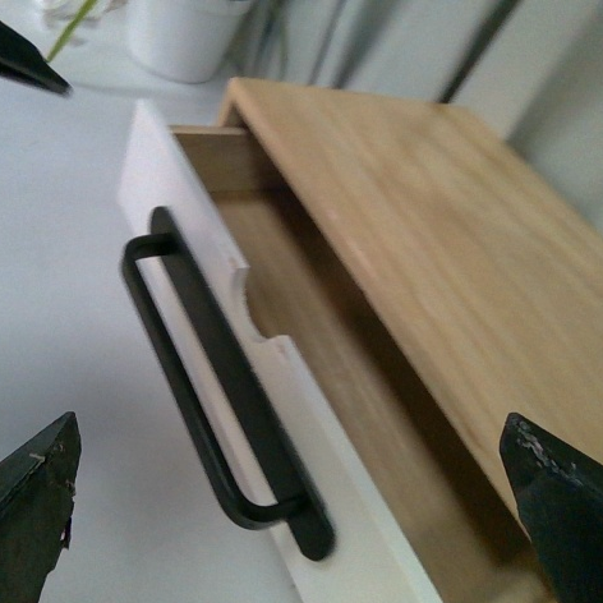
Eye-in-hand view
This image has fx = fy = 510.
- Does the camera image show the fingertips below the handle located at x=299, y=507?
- No.
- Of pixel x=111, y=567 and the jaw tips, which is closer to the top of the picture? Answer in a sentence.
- The jaw tips are nearer the top of the picture than pixel x=111, y=567.
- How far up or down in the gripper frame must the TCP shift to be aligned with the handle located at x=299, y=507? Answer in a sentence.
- Move the gripper 11.1 cm down.
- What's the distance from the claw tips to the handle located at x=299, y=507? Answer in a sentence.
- The fingertips are 13.3 cm from the handle.
